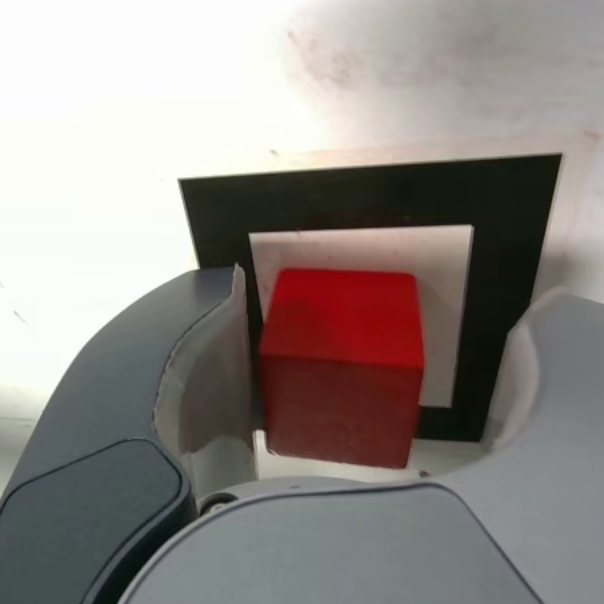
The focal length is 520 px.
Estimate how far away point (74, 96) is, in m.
0.139
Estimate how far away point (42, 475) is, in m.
0.071
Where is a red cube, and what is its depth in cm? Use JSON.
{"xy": [342, 343], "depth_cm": 12.9}
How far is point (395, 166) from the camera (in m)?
0.132
